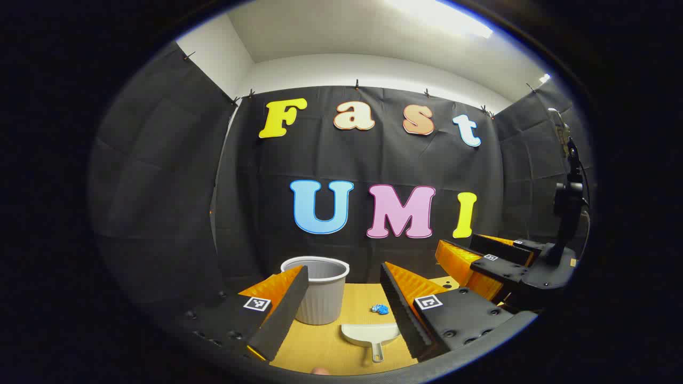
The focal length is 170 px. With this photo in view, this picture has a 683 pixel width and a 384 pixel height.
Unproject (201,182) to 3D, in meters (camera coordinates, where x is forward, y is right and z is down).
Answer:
(0.725, -0.786, -0.088)

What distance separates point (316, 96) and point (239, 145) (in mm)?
610

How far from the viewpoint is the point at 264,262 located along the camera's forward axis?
869 mm

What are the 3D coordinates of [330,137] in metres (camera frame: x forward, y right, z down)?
(0.918, -0.063, -0.379)

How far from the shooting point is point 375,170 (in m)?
0.888

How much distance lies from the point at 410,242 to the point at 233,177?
3.592 feet

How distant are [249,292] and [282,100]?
3.995ft

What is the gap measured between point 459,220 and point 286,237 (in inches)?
39.49

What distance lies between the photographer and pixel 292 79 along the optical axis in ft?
3.223

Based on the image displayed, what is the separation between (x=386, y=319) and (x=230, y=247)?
0.899 m

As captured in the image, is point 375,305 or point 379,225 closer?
point 375,305

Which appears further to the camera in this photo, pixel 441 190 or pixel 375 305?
pixel 441 190

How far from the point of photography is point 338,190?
89.6 cm

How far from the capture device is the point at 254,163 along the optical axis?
2.962 feet

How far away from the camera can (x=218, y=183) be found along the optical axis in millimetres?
816

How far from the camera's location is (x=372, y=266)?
34.03 inches

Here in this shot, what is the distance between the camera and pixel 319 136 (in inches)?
36.13

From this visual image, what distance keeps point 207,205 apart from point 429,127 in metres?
1.429

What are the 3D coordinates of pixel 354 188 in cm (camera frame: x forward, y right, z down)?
(89.9, 6.8, -4.4)

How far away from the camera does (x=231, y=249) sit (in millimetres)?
805

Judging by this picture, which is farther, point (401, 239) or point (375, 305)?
point (401, 239)
